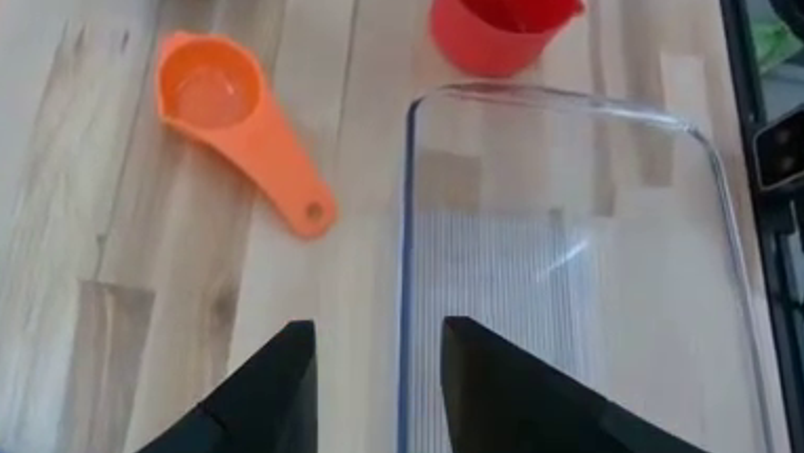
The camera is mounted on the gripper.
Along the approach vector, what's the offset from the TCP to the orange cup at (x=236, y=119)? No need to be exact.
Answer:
11 inches
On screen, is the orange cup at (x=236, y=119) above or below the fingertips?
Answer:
above
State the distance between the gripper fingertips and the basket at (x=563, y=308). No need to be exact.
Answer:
12 inches
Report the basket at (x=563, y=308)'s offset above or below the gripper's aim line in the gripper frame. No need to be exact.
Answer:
down 5 inches
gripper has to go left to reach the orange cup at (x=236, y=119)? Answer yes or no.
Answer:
yes
